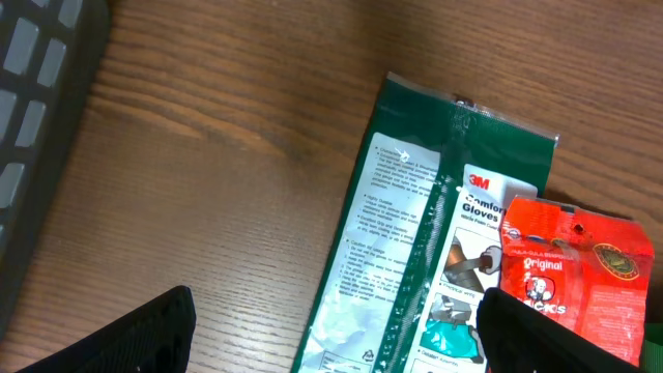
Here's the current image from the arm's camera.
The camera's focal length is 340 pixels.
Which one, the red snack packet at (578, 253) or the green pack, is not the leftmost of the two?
the red snack packet

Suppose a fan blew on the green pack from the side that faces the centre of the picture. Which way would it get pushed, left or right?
right

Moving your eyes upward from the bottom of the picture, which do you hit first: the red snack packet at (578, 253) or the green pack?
the red snack packet

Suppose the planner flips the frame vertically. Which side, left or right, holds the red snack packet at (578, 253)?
right

